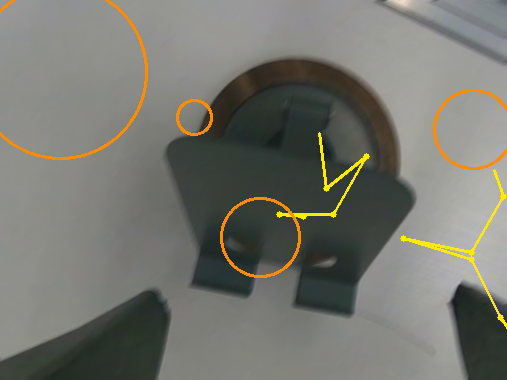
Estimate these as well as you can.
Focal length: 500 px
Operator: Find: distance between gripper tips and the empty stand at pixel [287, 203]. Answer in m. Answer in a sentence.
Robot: I estimate 0.029 metres.
